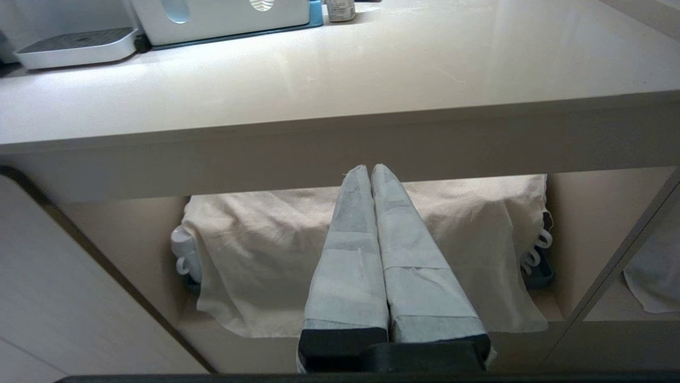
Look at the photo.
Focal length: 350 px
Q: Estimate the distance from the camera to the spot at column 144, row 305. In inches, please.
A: 26.4
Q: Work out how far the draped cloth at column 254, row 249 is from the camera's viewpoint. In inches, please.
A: 28.4
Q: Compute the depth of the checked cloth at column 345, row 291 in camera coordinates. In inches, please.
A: Not in this picture.
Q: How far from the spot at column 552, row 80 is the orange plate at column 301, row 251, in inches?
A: Not in this picture.
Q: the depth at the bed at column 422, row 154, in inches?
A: Bed not visible.
